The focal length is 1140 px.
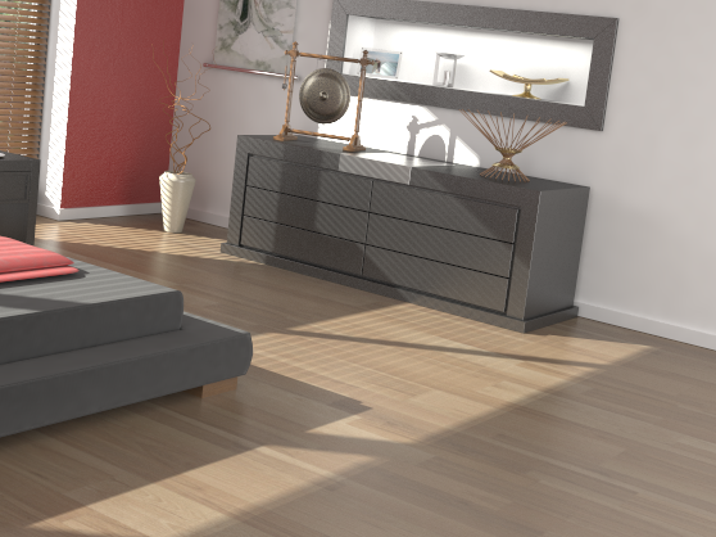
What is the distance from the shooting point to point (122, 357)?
3203 mm

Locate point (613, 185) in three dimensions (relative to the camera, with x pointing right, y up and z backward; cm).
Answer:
(116, 38, -515)

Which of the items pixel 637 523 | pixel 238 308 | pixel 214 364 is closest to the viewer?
pixel 637 523

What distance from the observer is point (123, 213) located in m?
6.52

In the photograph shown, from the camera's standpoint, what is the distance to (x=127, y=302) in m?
3.36

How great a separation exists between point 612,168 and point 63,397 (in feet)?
9.77

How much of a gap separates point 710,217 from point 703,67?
65 centimetres

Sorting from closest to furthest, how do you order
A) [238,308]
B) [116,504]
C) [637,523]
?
1. [116,504]
2. [637,523]
3. [238,308]

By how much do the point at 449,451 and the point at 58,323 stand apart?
3.83 feet

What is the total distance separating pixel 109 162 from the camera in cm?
638

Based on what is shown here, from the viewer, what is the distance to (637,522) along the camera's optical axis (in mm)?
2968

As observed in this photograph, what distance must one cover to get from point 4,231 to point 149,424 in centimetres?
251

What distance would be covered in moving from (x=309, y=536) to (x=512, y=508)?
0.59 m

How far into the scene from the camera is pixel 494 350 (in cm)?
451

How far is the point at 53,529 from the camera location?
2537 millimetres

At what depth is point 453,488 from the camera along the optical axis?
3.04m

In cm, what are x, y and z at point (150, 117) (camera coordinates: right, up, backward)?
(-120, 88, -656)

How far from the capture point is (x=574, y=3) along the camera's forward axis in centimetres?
517

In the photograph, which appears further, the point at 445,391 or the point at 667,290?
the point at 667,290

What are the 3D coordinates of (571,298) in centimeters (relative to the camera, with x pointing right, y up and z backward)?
(98, -14, -523)

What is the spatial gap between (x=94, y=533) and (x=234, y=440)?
714 mm

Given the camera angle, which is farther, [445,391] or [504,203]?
[504,203]

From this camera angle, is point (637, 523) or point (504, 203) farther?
point (504, 203)
